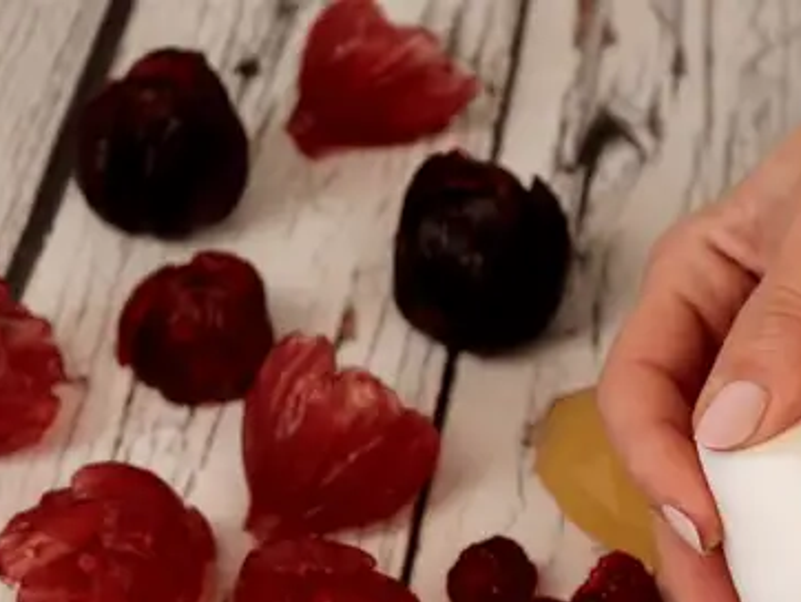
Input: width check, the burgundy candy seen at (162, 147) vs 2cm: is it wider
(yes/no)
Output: yes
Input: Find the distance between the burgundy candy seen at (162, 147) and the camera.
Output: 68.6cm
